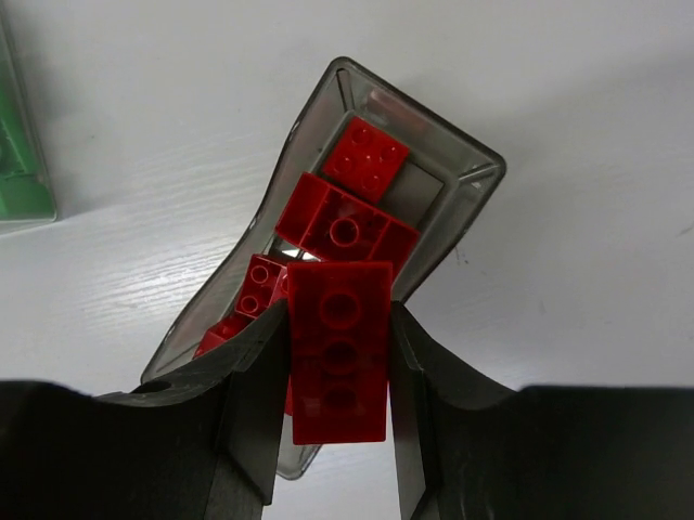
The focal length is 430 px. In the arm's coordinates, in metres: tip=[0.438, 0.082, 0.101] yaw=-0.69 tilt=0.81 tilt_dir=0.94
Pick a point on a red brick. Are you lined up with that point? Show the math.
Red brick: at (338, 368)
Going straight down, the gripper lands at: (340, 311)
Offset right in the image ≈ 0.001 m
Offset up in the image ≈ -0.014 m
Image right, in the arm's axes = (cos(yaw), sin(yaw)) = (cos(-0.69), sin(-0.69)) = (0.771, -0.637)
Image up, in the arm's axes = (-sin(yaw), cos(yaw)) = (0.637, 0.771)
Move = offset right × image right + offset up × image up = 0.001 × (0.771, -0.637) + (-0.014) × (0.637, 0.771) = (-0.008, -0.011) m
Target = tip + move = (0.438, 0.082) + (-0.008, -0.011) = (0.430, 0.071) m
Length of the move = √((-0.008)² + (-0.011)²) = 0.014 m
Lined up (within 0.02 m)? 0.014 < 0.02, so yes
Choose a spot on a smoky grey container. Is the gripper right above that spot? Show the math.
Smoky grey container: at (477, 173)
Going straight down, the gripper lands at: (340, 311)
Offset right in the image ≈ 0.053 m
Offset up in the image ≈ 0.052 m
Image right, in the arm's axes = (cos(yaw), sin(yaw)) = (cos(-0.69), sin(-0.69)) = (0.771, -0.637)
Image up, in the arm's axes = (-sin(yaw), cos(yaw)) = (0.637, 0.771)
Move = offset right × image right + offset up × image up = 0.053 × (0.771, -0.637) + 0.052 × (0.637, 0.771) = (0.074, 0.006) m
Target = tip + move = (0.438, 0.082) + (0.074, 0.006) = (0.512, 0.088) m
Length of the move = √(0.074² + 0.006²) = 0.074 m
Lined up (within 0.02 m)? 0.074 ≥ 0.02, so no
